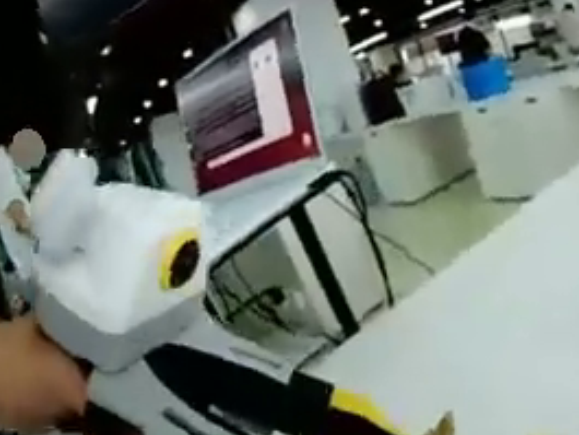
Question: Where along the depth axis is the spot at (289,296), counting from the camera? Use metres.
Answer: 2.229 m

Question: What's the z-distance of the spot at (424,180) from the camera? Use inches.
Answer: 150.5 in

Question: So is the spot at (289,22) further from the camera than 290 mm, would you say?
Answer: yes

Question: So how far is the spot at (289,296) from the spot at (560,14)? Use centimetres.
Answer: 460.6 cm

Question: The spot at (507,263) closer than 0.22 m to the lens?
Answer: no

